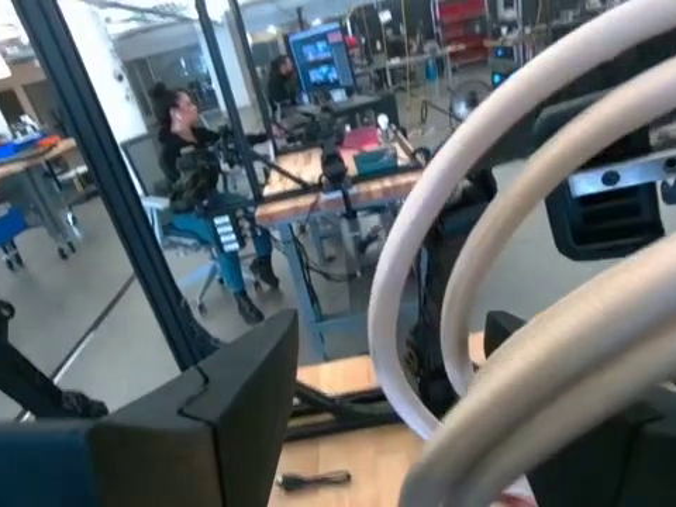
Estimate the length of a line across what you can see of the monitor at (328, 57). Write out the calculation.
Physical span: about 38.3 cm
Edges: (296, 66), (347, 53)
Span in the image = sqrt((347 - 296)^2 + (66 - 53)^2) = 53 px
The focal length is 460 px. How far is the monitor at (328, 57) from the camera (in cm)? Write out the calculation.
Depth = focal length * physical span / span in the image = 460 * 38.3 / 53 = 332.4 cm
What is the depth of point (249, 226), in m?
2.11
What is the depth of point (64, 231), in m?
4.64
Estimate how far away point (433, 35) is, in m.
4.41
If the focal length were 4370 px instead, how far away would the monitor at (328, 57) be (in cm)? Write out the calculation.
Depth = focal length * physical span / span in the image = 4370 * 38.3 / 53 = 3157.9 cm
